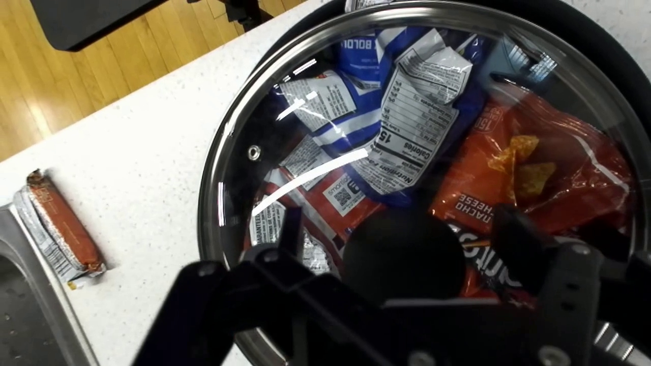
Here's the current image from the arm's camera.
Camera-to-point at (406, 125) range? A rough figure will do.
=> roughly 23 cm
Let me know the depth of the point at (80, 78). A rough figure will do.
=> roughly 141 cm
What's the depth of the point at (321, 120) in this frame? A rough figure will do.
=> roughly 24 cm
What distance is there between the point at (11, 43) and the point at (406, 125)? A rough figure will do.
=> roughly 188 cm
Pick the nearer of the point at (428, 128) and the point at (11, 43).
=> the point at (428, 128)
Depth estimate for the point at (394, 70), please. A rough figure will do.
=> roughly 23 cm
